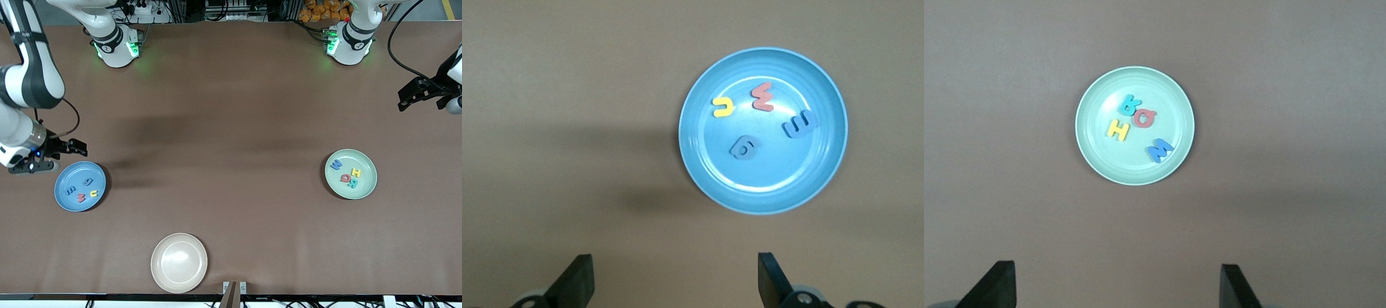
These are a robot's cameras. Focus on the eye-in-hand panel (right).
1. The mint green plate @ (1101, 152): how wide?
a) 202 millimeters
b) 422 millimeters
a) 202 millimeters
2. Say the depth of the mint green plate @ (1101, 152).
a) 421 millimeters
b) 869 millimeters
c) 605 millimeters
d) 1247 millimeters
c) 605 millimeters
